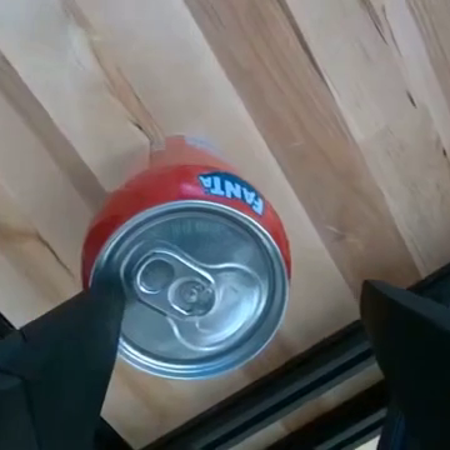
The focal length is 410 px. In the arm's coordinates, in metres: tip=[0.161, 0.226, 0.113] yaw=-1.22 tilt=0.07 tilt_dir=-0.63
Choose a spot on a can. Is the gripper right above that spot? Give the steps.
Can: pixel (186, 239)
Where the gripper would land: (249, 288)
Gap right in the picture ~ -0.018 m
Gap up in the picture ~ 0.015 m
Picture right, in the arm's axes = (cos(yaw), sin(yaw)) = (cos(-1.22), sin(-1.22)) = (0.344, -0.939)
Picture up, in the arm's axes = (-sin(yaw), cos(yaw)) = (0.939, 0.344)
Move = gap right * picture right + gap up * picture up = -0.018 * (0.344, -0.939) + 0.015 * (0.939, 0.344) = (0.008, 0.022) m
New position = tip + move = (0.161, 0.226) + (0.008, 0.022) = (0.169, 0.248) m
Length of the move = sqrt(0.008**2 + 0.022**2) = 0.023 m
Lined up (within 0.02 m)? 0.023 >= 0.02, so no
